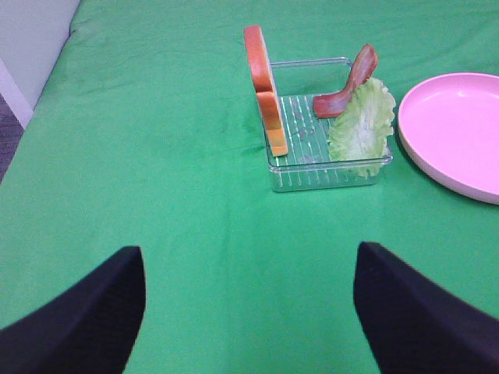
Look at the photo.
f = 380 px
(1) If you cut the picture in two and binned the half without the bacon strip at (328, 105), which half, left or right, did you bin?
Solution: Left.
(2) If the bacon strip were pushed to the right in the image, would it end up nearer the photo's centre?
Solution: No.
